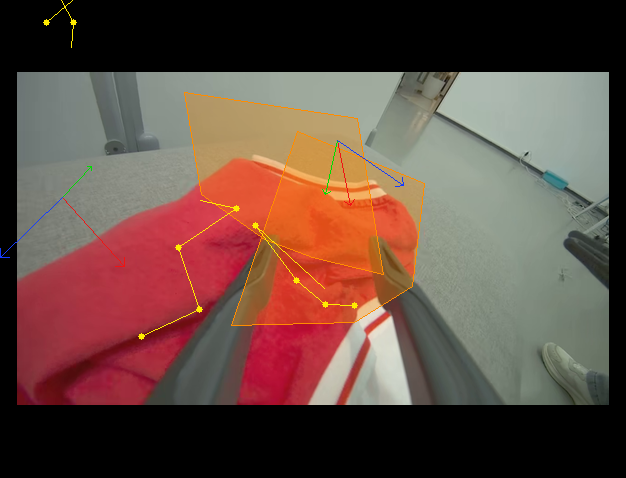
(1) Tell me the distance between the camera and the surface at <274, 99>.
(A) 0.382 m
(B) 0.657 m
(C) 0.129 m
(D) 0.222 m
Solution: (B) 0.657 m
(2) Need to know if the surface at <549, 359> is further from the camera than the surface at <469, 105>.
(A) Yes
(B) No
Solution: (B) No
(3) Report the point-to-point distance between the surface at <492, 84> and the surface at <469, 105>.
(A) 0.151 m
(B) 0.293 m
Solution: (B) 0.293 m
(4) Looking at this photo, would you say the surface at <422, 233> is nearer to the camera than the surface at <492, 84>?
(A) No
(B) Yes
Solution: (B) Yes
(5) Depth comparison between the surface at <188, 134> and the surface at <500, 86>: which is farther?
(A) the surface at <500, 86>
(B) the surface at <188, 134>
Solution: (A) the surface at <500, 86>
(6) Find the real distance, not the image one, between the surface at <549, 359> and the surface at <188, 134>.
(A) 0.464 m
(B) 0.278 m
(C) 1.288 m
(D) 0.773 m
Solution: (C) 1.288 m
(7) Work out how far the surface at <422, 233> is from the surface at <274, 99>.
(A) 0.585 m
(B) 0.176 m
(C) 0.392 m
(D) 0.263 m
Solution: (A) 0.585 m
